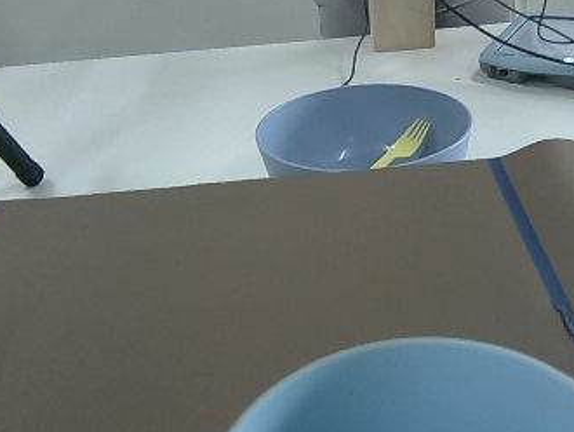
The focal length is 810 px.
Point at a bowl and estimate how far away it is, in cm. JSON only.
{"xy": [329, 131], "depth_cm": 79.9}
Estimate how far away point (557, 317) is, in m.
0.453
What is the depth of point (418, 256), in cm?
51.9
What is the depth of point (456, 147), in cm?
67.5
